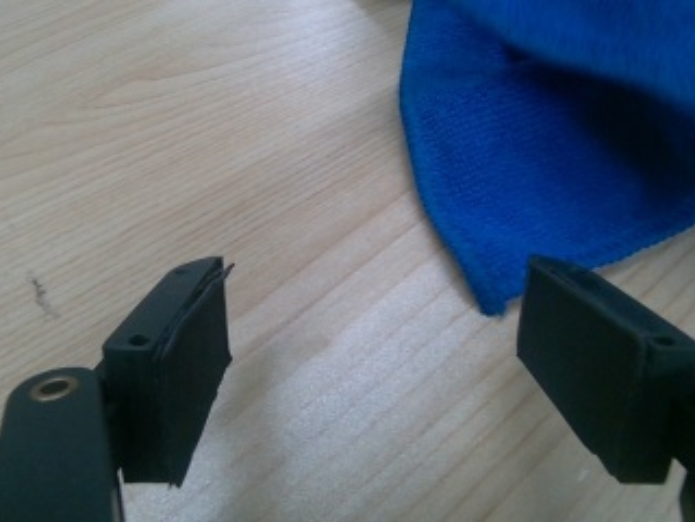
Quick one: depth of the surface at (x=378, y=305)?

5.0 inches.

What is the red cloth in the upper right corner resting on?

The cloth is blue, not red, and it rests on a light wood-grain surface.

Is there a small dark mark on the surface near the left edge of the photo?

Yes, there is.

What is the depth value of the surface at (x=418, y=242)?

5.4 inches.

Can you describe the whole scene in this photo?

A blue cloth lies at the upper right on a light wood-grain surface. Two black gripper fingers reach in from the lower left and lower right, with open space between them.

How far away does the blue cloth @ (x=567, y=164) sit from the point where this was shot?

5.8 inches.

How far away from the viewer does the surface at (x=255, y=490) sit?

4.1 inches.

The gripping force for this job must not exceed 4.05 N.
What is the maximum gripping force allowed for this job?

4.05 N

